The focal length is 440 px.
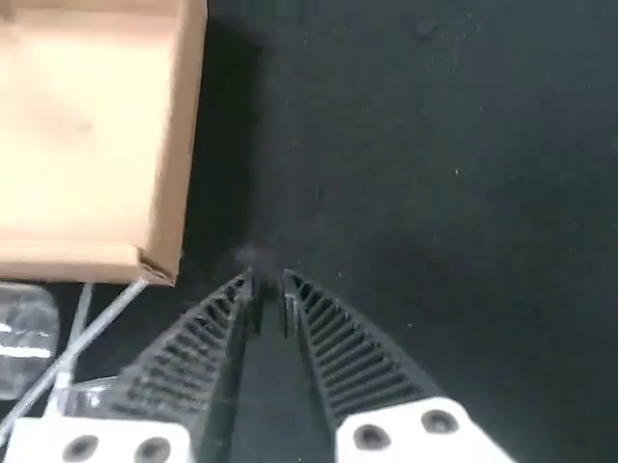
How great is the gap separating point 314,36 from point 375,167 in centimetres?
8.4

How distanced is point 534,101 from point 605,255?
0.088 m

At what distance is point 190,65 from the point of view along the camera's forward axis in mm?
204

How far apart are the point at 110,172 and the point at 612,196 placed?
254mm

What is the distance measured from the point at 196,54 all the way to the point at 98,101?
2.22 inches

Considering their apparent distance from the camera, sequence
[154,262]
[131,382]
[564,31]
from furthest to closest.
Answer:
1. [564,31]
2. [154,262]
3. [131,382]

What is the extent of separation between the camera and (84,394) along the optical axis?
18.3 cm

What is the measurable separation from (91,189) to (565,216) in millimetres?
235

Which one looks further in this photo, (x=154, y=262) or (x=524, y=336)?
(x=524, y=336)

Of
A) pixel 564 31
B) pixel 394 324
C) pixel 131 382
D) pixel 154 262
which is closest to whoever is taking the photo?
pixel 131 382

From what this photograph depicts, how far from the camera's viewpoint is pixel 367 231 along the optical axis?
21.5 cm

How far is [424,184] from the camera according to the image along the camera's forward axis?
22.3cm

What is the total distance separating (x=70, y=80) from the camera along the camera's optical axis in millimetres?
229

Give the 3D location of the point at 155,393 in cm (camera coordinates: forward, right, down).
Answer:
(8.7, -2.9, 3.3)

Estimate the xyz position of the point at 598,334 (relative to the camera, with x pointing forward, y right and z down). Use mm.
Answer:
(206, 138, 51)

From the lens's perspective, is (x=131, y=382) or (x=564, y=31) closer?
(x=131, y=382)

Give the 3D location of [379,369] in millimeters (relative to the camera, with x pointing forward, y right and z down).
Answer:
(94, 16, 31)

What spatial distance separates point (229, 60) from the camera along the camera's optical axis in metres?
0.238

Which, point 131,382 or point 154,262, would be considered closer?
point 131,382

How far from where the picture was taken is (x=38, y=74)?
0.751 ft

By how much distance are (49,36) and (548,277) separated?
0.934ft

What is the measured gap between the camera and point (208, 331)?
106 millimetres

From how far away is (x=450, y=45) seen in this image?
24.6 cm
